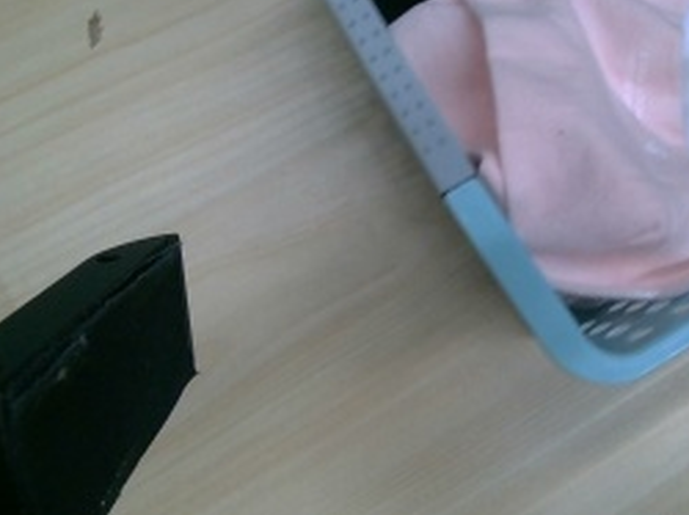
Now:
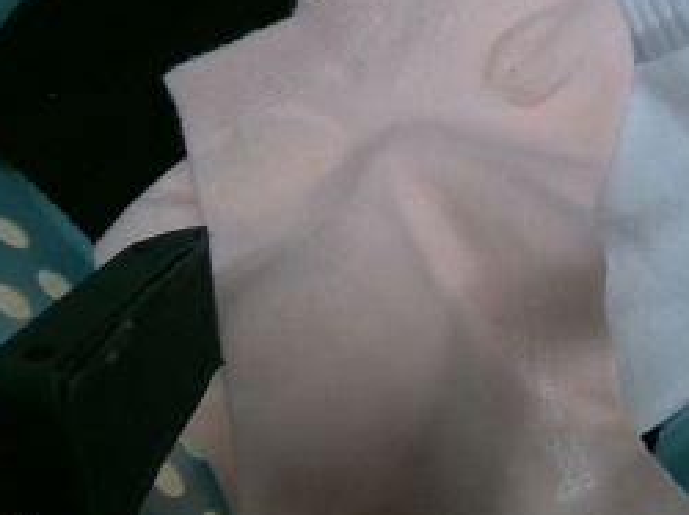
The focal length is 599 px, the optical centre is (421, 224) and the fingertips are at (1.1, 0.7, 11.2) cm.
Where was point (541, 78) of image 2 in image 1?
out of view
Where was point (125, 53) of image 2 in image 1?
out of view
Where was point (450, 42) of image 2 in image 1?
out of view
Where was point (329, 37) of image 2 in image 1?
out of view
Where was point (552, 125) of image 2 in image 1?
out of view
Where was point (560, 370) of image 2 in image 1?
[650, 111]
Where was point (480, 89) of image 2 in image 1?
out of view
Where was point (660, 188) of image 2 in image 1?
out of view
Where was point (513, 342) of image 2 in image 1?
[624, 91]
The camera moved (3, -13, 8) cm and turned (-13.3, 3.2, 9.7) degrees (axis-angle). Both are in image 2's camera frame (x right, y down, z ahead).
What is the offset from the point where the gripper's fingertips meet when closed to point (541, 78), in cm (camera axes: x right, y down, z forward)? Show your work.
In image 1: out of view, so can't triangulate
Depth ≈ 12.8 cm
Right of the camera = (x − centre x) × depth / focal length = (541 − 421) × 12.8 / 599 = 2.6 cm
Down from the camera = (y − centre y) × depth / focal length = (78 − 224) × 12.8 / 599 = -3.1 cm
From the fingertips = (right, down, depth) − fingertips = (2.6, -3.1, 12.8) − (1.1, 0.7, 11.2) = (1.5, -3.8, 1.6) cm
Is that point where the fingertips would close? no
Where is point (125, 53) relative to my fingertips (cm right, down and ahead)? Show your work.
In image 1: out of view, so can't triangulate
Depth ≈ 13.8 cm
Right of the camera = (x − centre x) × depth / focal length = (125 − 421) × 13.8 / 599 = -6.8 cm
Down from the camera = (y − centre y) × depth / focal length = (53 − 224) × 13.8 / 599 = -3.9 cm
From the fingertips = (right, down, depth) − fingertips = (-6.8, -3.9, 13.8) − (1.1, 0.7, 11.2) = (-7.9, -4.6, 2.6) cm
Is that point where the fingertips would close? no
